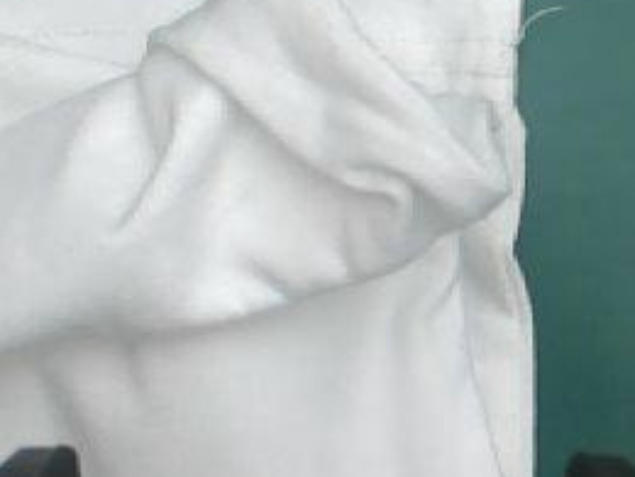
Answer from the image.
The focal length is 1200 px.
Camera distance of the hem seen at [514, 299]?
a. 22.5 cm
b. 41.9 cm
a
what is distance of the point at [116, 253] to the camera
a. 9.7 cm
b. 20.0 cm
b
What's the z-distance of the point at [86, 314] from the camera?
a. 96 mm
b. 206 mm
b
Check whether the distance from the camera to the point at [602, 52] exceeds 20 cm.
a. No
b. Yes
b
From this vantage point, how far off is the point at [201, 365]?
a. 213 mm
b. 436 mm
a
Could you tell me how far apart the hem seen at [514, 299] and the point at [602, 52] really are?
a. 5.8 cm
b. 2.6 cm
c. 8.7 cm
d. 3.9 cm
a
